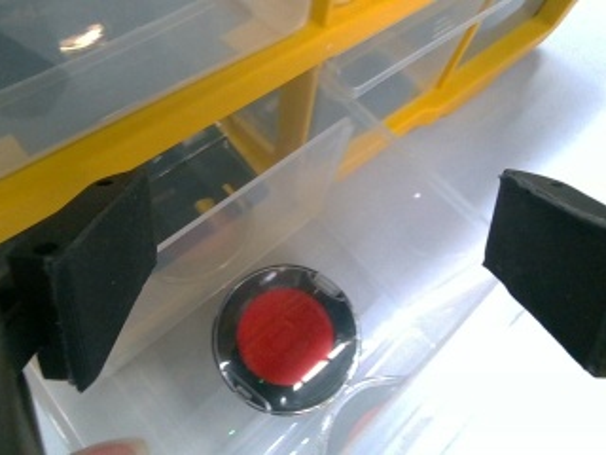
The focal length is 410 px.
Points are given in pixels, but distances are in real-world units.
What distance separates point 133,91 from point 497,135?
0.829ft

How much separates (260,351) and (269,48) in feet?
0.370

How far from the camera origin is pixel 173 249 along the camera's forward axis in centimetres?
11.8

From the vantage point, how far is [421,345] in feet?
0.684

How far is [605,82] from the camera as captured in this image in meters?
0.320

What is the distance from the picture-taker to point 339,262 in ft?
0.730

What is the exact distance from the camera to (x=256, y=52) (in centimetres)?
11.7

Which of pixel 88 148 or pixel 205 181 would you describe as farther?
pixel 205 181

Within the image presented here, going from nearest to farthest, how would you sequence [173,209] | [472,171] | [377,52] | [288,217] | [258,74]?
[258,74], [377,52], [288,217], [173,209], [472,171]

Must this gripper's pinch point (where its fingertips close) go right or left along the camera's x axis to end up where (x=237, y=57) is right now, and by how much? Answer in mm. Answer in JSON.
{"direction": "left", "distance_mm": 21}

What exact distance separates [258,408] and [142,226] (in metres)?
0.102

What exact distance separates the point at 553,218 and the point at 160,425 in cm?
17.3

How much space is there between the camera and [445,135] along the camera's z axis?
0.275m

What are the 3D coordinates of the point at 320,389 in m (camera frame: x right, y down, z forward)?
(0.007, 0.065, 0.164)

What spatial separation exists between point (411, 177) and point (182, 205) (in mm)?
126

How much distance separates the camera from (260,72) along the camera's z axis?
11.9cm

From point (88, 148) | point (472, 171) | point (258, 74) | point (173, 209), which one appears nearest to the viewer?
point (88, 148)

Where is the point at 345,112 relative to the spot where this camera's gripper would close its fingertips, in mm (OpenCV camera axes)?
(12, -36, 37)

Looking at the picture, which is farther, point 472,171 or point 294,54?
point 472,171

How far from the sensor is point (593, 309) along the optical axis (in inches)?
2.90

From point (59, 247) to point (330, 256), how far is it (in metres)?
0.168

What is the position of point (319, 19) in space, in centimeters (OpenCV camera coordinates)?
(0.5, -6.3, 12.5)

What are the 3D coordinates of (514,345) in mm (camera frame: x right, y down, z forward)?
(110, 62, 215)

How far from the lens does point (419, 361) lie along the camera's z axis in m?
0.205

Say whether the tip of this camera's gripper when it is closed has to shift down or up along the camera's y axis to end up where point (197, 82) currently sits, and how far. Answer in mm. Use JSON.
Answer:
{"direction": "up", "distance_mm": 35}

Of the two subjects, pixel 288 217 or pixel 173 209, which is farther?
pixel 173 209

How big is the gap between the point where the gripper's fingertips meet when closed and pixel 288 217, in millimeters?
82
